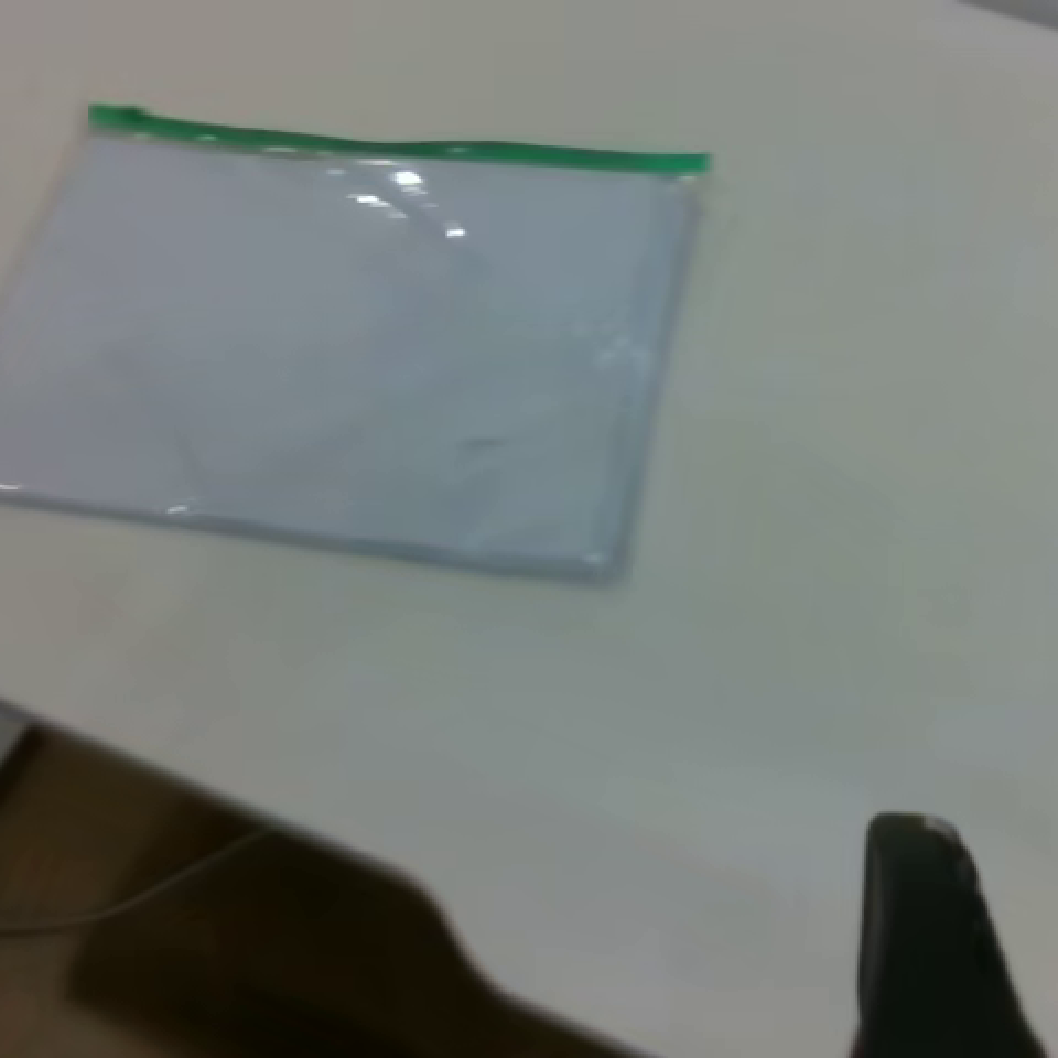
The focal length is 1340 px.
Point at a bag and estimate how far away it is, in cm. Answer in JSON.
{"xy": [347, 331], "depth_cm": 62.2}
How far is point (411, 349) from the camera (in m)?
0.618
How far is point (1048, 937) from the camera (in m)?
0.501
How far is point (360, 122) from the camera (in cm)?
68.3
